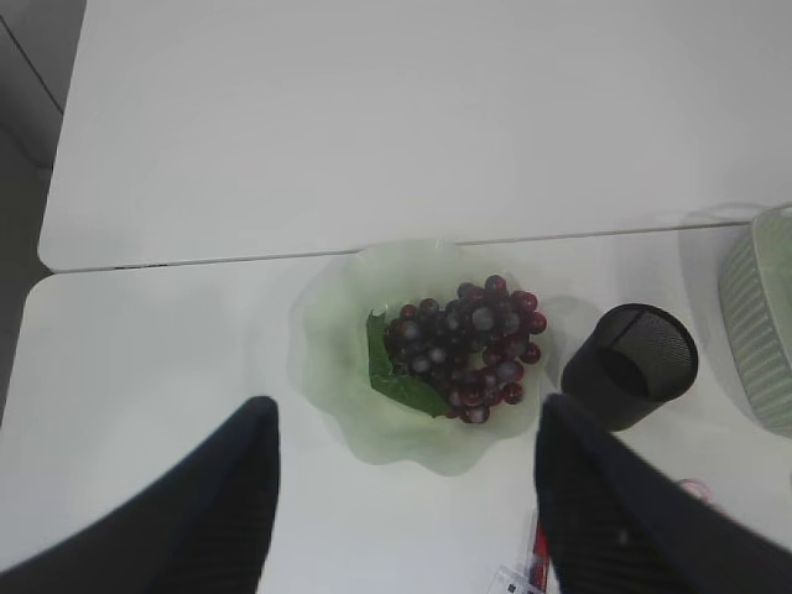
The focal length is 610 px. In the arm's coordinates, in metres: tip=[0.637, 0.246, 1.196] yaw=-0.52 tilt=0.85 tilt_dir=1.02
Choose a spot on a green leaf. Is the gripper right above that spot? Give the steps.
Green leaf: pixel (408, 390)
Where the gripper would land: (377, 560)
Error right in the image ≈ 0.024 m
Error up in the image ≈ 0.130 m
Image right, in the arm's axes = (cos(yaw), sin(yaw)) = (cos(-0.52), sin(-0.52)) = (0.868, -0.497)
Image up, in the arm's axes = (-sin(yaw), cos(yaw)) = (0.497, 0.868)
Move = error right × image right + error up × image up = 0.024 × (0.868, -0.497) + 0.130 × (0.497, 0.868) = (0.085, 0.101) m
Target = tip + move = (0.637, 0.246) + (0.085, 0.101) = (0.722, 0.347) m
Length of the move = √(0.085² + 0.101²) = 0.132 m
Lined up (within 0.02 m)? 0.132 ≥ 0.02, so no
